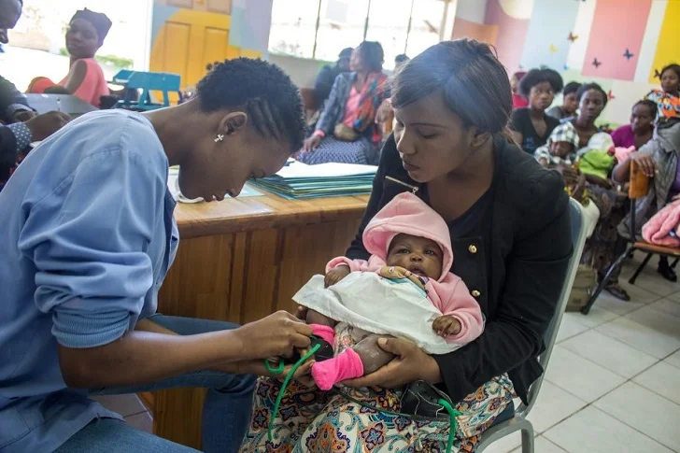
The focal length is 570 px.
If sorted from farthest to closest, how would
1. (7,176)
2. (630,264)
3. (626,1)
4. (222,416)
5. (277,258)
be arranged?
1. (626,1)
2. (630,264)
3. (7,176)
4. (277,258)
5. (222,416)

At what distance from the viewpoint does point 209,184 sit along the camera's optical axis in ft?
3.53

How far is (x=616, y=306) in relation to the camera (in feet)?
12.4

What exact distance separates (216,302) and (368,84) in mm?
3264

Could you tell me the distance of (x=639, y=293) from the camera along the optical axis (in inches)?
161

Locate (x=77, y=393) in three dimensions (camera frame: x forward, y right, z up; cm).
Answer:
(101, -46, -30)

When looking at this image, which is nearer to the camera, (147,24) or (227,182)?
(227,182)

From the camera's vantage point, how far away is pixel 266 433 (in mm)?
1232

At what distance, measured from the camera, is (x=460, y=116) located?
4.10ft

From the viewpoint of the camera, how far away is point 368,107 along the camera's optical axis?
14.8 ft

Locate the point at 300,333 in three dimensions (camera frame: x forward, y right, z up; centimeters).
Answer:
(109, -8, -21)

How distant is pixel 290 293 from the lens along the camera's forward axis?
5.98 feet

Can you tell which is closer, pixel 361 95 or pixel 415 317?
pixel 415 317

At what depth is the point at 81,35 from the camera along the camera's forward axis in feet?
11.5

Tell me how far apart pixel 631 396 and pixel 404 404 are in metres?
2.05

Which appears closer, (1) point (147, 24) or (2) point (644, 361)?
(2) point (644, 361)

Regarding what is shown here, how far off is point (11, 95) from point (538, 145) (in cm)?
324

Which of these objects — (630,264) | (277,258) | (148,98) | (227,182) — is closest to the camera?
(227,182)

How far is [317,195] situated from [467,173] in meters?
0.55

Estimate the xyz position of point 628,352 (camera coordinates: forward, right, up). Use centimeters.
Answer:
(314, 159, -70)

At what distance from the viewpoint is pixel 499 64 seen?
4.24 ft

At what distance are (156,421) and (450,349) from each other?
3.17 ft

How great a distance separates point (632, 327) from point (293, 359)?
120 inches
